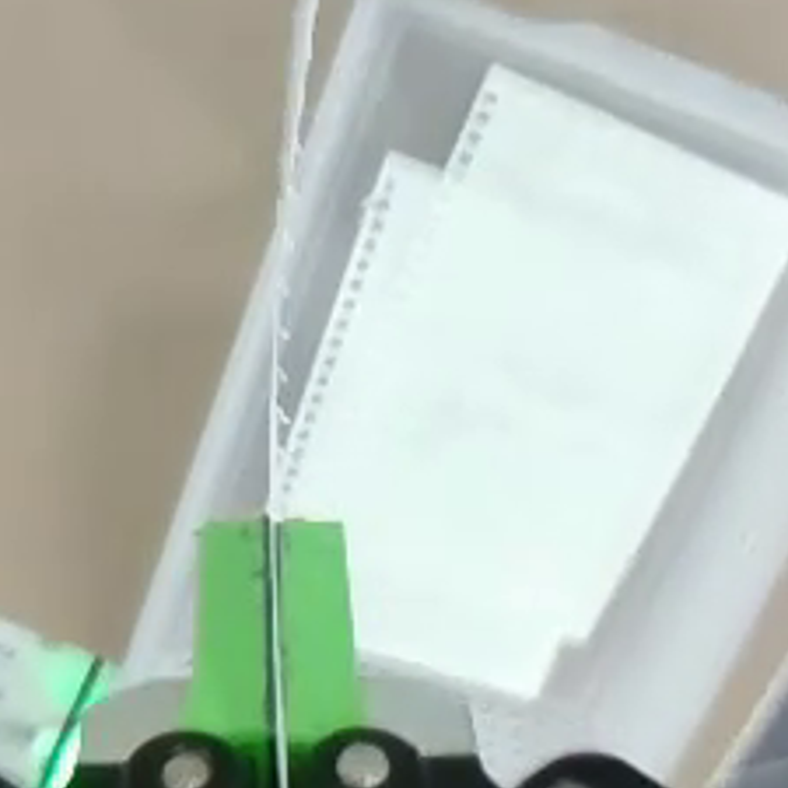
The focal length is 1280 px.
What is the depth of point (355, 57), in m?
0.472
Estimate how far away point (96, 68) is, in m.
0.474
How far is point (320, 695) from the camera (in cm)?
11.9
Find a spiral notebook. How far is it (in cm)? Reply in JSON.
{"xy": [548, 302], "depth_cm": 49.6}
